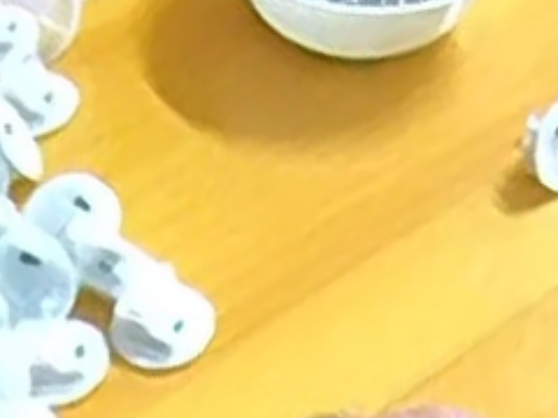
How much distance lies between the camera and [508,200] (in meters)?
0.556

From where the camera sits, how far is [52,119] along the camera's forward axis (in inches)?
22.43

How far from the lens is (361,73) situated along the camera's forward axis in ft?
1.935

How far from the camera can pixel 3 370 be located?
19.26 inches

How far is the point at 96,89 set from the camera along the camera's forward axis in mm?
589

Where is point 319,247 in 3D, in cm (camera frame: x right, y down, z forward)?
(1.4, 1.3, 53.8)

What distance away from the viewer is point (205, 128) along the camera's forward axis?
1.885 ft

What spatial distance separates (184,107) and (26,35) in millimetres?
65

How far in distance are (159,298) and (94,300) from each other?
0.080 ft

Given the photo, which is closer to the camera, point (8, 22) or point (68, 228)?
point (68, 228)

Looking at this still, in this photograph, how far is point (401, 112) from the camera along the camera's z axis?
58.2 cm

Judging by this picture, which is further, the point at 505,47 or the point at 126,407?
the point at 505,47

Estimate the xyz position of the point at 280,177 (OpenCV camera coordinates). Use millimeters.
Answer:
(0, -11, 557)

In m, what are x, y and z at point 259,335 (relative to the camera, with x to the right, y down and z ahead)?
(-0.007, 0.041, 0.517)

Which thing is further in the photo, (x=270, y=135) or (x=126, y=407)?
(x=270, y=135)

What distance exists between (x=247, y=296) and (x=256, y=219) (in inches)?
1.29

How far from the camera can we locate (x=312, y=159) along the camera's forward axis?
0.562 meters

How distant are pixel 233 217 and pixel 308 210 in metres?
0.026

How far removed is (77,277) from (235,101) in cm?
10.6

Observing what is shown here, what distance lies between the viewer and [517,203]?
554mm

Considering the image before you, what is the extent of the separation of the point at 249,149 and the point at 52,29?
0.302ft
